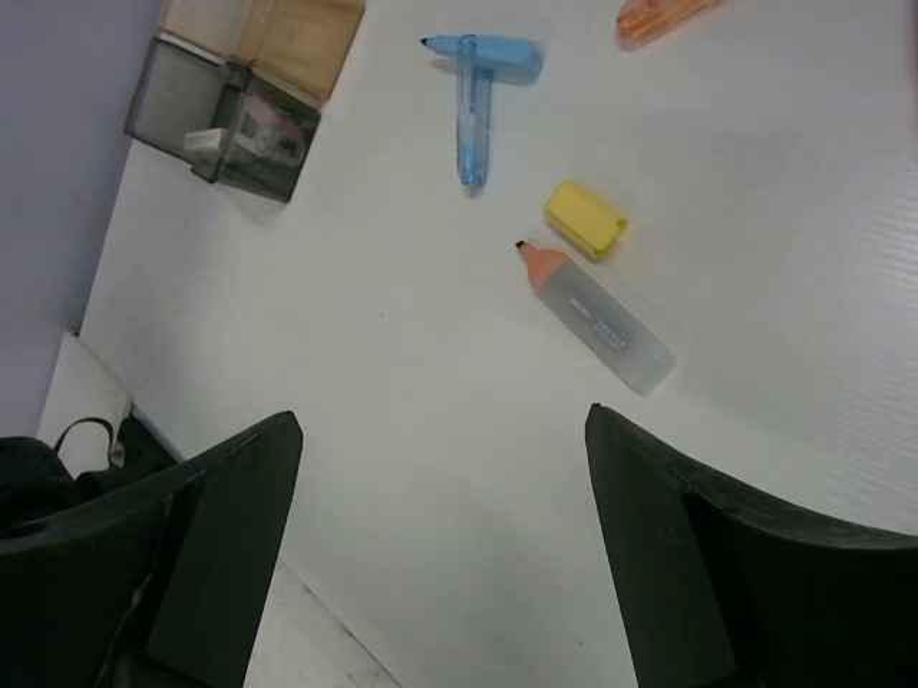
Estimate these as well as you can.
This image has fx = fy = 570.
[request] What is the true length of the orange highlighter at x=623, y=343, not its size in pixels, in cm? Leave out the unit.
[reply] 10.2
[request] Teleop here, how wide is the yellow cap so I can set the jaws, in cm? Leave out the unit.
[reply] 2.5
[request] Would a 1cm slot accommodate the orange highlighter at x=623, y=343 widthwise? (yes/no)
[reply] No.
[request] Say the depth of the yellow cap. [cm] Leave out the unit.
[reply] 27.3
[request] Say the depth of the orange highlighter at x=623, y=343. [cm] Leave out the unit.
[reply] 25.9
